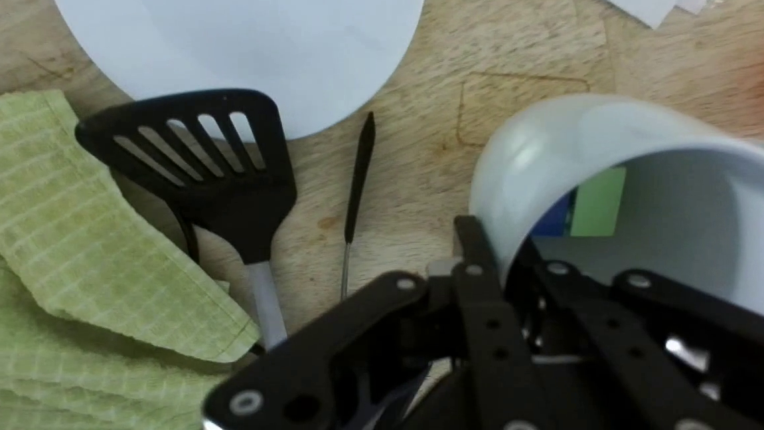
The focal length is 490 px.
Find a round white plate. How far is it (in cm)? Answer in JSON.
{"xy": [286, 23], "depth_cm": 24.0}
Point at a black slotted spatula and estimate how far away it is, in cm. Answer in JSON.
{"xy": [229, 196], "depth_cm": 26.3}
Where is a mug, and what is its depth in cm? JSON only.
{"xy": [719, 222], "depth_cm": 16.9}
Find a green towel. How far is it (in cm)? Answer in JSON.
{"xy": [112, 332], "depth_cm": 27.0}
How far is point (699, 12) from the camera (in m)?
0.26
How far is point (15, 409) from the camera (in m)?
0.25
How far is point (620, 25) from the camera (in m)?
0.26
